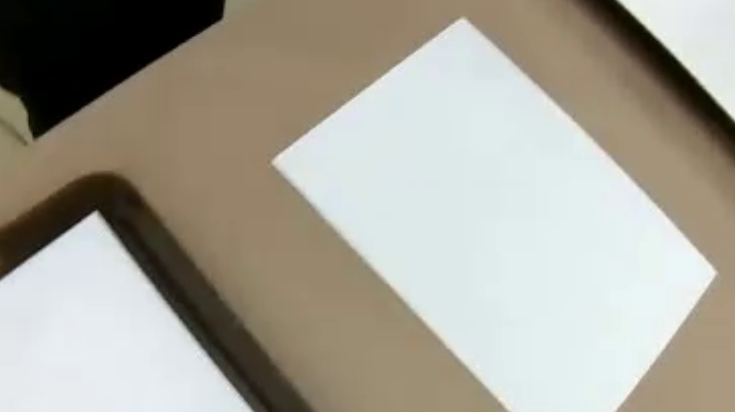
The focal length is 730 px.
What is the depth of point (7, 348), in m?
0.442
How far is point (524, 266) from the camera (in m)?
0.518
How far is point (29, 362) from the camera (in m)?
0.442
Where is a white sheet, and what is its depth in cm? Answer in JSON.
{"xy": [541, 264], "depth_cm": 52.1}
